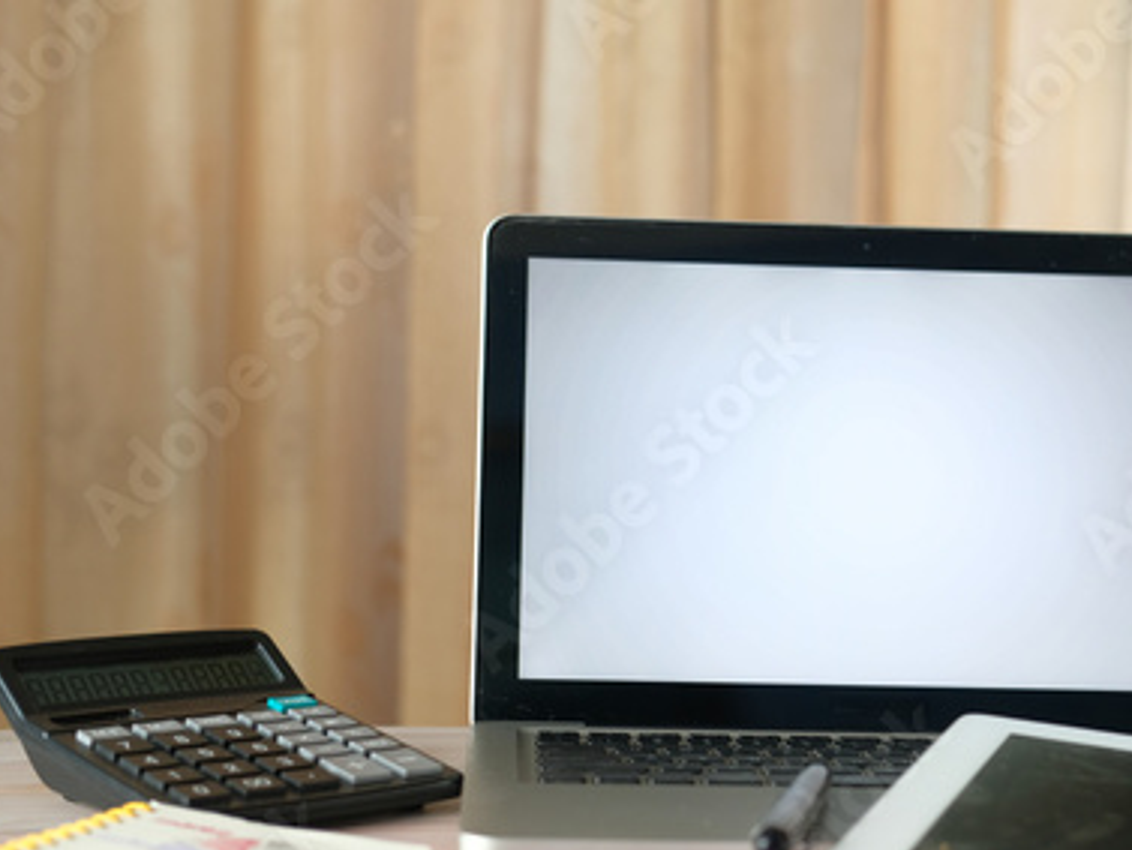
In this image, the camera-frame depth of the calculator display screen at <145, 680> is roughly 0.894 meters.
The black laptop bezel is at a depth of 0.947 meters.
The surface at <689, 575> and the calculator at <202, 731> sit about 0.222 meters from each other.
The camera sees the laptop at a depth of 0.964 meters.
